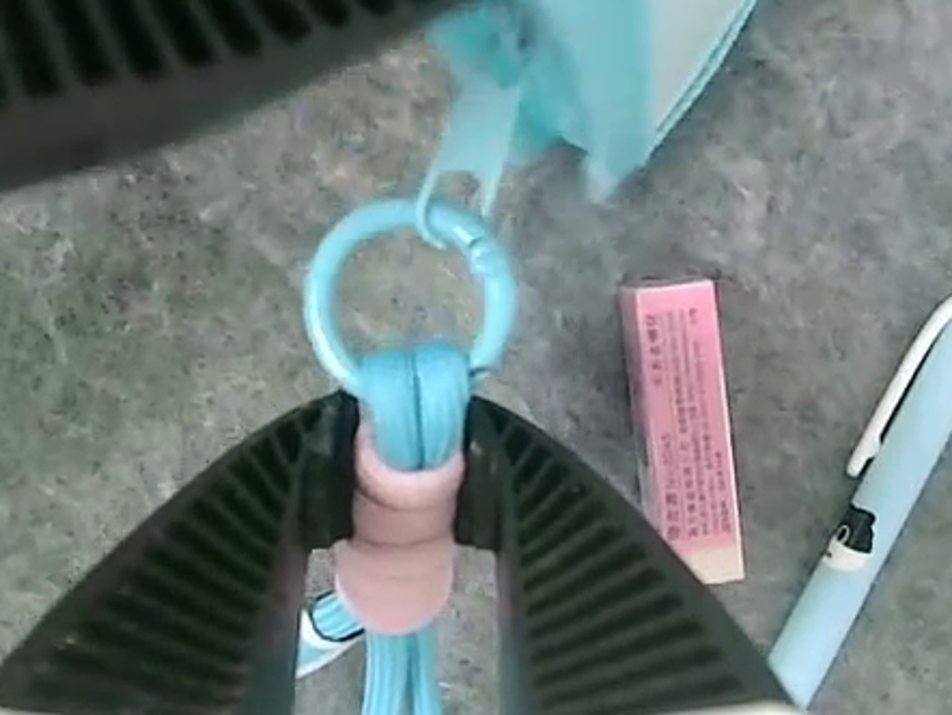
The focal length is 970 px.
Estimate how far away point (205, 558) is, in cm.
9.8
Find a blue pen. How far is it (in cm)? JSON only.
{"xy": [905, 468], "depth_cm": 20.0}
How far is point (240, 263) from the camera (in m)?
0.194
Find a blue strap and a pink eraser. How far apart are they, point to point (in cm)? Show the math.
Blue strap: at (406, 393), depth ≈ 12.5 cm
Pink eraser: at (681, 425), depth ≈ 18.6 cm
Gap across the image ≈ 5.1 cm
Depth gap = 18.6 - 12.5 = 6.1 cm
Straight-line distance = √(gap across the image² + depth gap²) = √(5.1² + 6.1²) = 8.0 cm
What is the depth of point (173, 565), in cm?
9.6
